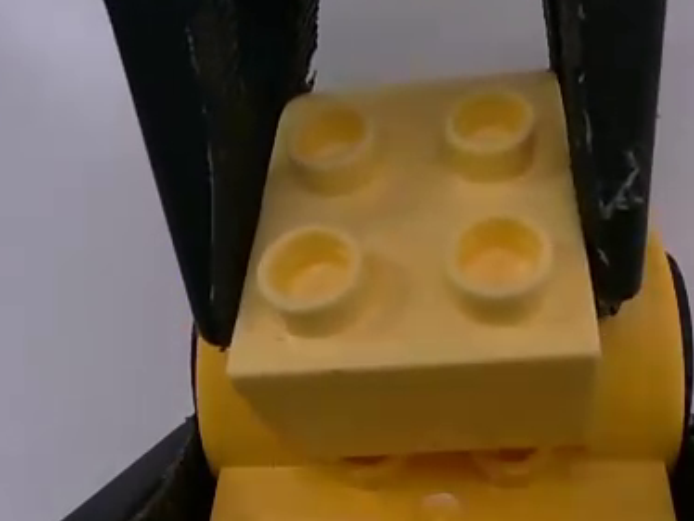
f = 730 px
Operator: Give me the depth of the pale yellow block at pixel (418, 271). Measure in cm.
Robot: About 6.7cm
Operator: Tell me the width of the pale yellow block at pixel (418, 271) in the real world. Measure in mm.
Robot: About 31mm
